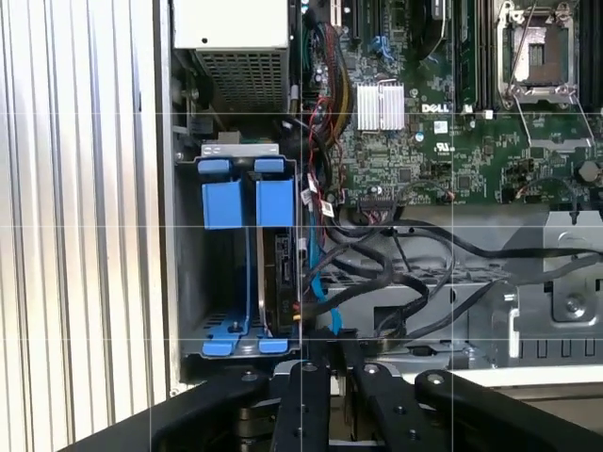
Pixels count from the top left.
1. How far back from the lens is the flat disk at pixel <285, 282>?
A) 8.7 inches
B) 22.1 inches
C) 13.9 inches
A) 8.7 inches
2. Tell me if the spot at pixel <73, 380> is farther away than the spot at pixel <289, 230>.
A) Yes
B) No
A) Yes
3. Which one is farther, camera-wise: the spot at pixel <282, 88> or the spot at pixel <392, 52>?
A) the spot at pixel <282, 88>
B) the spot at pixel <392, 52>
B) the spot at pixel <392, 52>
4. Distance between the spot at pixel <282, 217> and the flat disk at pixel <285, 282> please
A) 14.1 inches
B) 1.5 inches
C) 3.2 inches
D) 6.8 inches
B) 1.5 inches
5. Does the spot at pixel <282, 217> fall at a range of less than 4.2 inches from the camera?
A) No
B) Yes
A) No
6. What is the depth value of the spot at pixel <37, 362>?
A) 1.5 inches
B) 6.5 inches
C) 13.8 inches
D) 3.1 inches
C) 13.8 inches
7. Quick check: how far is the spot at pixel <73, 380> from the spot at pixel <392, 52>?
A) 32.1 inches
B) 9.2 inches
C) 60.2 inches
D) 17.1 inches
D) 17.1 inches
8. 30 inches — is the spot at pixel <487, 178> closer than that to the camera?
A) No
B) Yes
B) Yes
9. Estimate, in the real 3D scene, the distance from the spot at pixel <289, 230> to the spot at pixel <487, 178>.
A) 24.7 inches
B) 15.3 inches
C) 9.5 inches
C) 9.5 inches
